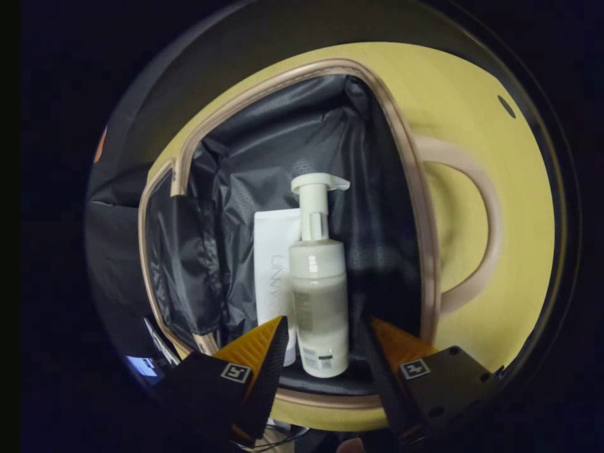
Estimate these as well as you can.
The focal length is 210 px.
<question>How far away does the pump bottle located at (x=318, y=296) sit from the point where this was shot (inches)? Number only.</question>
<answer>5</answer>
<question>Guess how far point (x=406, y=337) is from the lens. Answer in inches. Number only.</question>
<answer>3</answer>
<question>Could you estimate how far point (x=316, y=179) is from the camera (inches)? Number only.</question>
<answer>6</answer>
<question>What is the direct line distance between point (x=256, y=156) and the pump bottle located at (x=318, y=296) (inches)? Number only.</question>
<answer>8</answer>
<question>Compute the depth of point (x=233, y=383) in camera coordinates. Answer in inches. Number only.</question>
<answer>2</answer>
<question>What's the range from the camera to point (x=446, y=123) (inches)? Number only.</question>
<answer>7</answer>
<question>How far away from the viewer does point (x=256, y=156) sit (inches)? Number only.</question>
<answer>10</answer>
